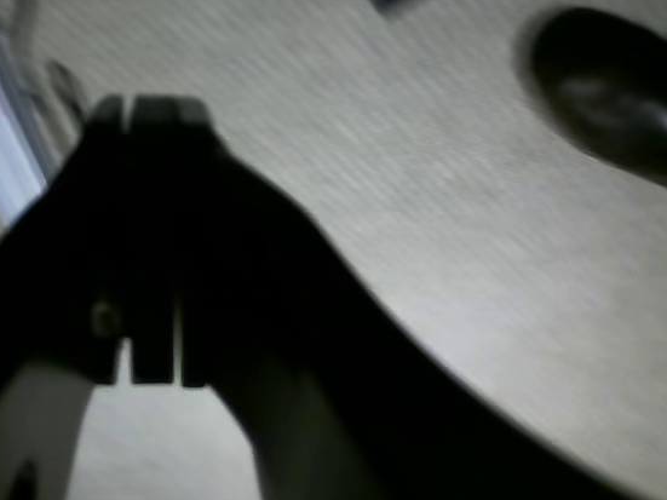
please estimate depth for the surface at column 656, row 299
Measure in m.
0.884m
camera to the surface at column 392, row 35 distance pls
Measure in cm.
60.3cm
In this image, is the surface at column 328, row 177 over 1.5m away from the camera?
No
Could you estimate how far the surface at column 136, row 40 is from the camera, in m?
0.556m
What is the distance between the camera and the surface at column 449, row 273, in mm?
802mm
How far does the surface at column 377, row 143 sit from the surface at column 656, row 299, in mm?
412mm
